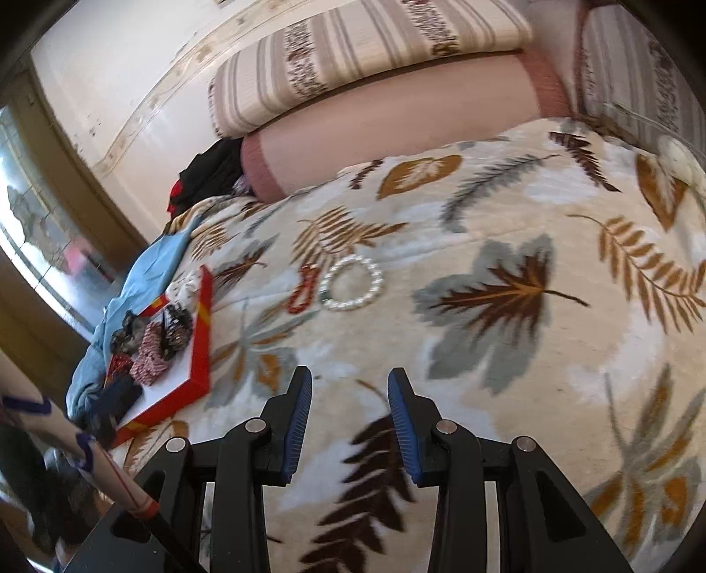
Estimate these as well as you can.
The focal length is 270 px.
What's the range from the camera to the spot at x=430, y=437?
7.5 centimeters
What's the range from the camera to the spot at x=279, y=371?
24.4 centimeters
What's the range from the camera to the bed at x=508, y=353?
16.6 centimeters
